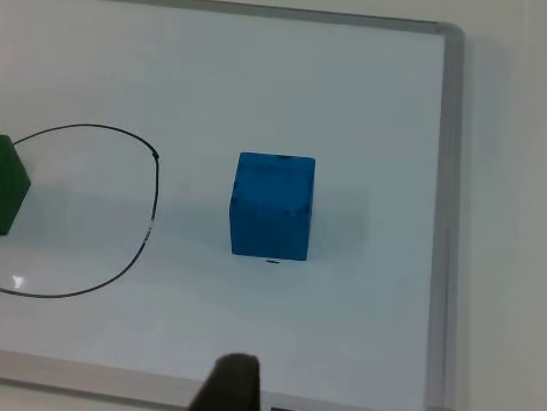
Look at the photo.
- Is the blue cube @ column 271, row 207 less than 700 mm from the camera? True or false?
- True.
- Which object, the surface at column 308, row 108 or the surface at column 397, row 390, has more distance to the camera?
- The surface at column 308, row 108.
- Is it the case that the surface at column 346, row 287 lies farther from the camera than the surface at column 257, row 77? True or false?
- False.
